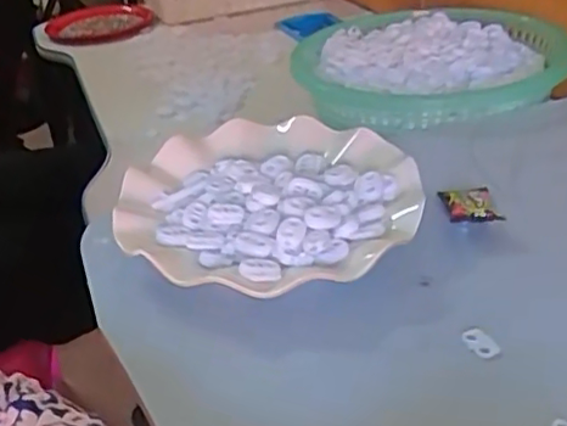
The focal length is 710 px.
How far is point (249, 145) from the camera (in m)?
0.424
